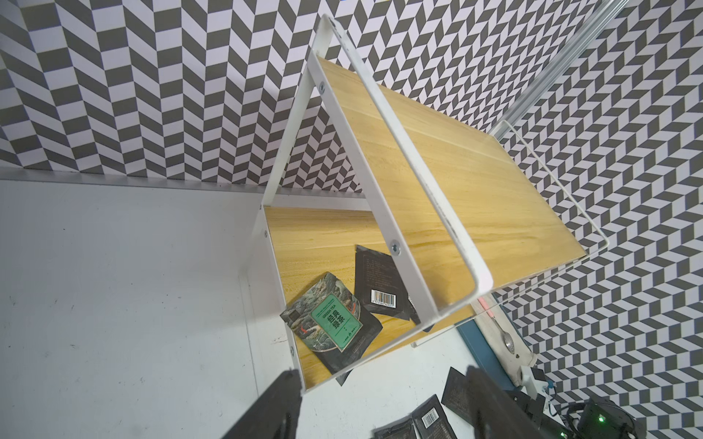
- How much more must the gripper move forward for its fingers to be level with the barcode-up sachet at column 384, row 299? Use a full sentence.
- Along the gripper's pointing direction, the barcode-up sachet at column 384, row 299 lies ahead of the fingertips by 0.174 metres.
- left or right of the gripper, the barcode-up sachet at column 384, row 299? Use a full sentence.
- For alignment with the barcode-up sachet at column 384, row 299, the direction of travel is right.
